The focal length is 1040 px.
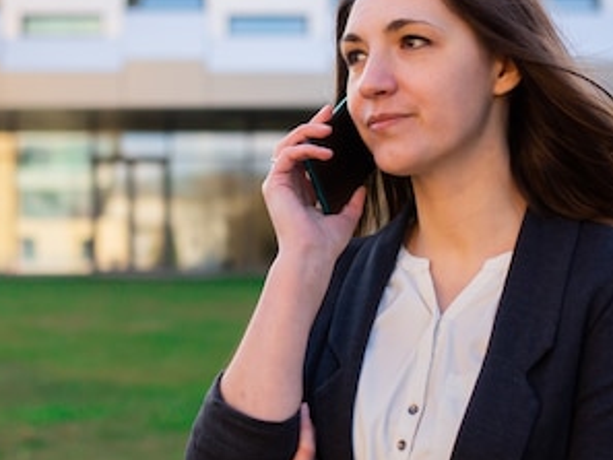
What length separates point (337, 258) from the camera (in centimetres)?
206

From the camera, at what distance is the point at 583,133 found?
1960 mm

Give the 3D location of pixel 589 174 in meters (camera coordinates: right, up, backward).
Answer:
(0.52, 0.10, -1.95)

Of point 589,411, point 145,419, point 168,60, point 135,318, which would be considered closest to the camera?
point 589,411

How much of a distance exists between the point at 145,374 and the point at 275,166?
10.8 metres

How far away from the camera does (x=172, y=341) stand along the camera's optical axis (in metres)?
15.8

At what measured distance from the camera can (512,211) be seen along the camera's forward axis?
195 cm

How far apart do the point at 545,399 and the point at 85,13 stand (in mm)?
34305

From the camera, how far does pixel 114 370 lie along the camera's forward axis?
12.8m

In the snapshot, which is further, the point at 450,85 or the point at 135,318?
the point at 135,318

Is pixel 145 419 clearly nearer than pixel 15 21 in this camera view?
Yes

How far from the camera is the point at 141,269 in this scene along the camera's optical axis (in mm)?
37779

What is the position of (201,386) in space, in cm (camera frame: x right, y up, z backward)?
(-117, -174, -1150)

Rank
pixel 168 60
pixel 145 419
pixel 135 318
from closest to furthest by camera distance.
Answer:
pixel 145 419
pixel 135 318
pixel 168 60

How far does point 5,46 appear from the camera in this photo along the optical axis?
3393 cm

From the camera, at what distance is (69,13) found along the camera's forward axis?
3427cm

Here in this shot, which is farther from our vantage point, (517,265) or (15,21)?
(15,21)

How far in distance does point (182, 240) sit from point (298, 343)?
36295mm

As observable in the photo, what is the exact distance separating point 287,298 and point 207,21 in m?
33.5

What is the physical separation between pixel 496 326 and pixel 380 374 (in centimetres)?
23

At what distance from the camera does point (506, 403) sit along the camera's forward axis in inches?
65.9

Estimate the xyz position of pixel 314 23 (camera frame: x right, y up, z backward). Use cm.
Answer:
(26, 682, -3456)

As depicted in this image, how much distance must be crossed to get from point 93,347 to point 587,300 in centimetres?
1392
